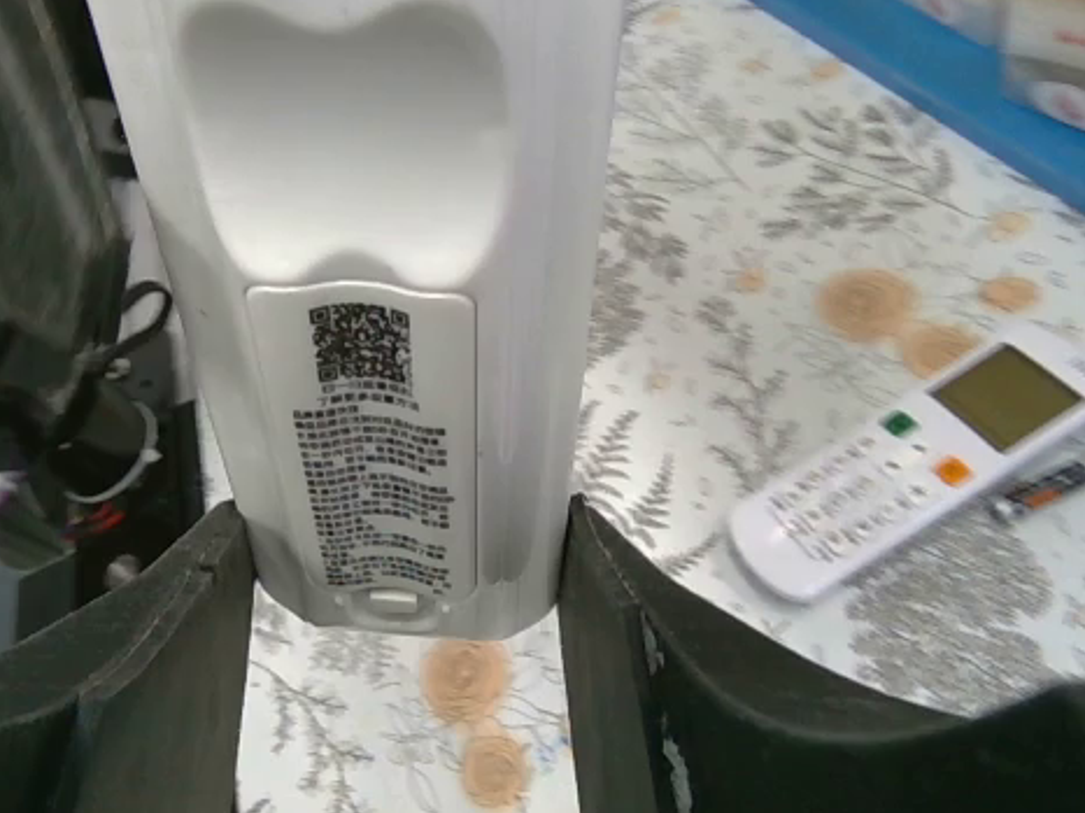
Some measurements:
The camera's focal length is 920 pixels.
Q: Please check if the slim white rectangular remote control's width goes beyond 3 cm.
A: Yes
Q: how long the slim white rectangular remote control is? Report lengths in cm.
A: 14.5
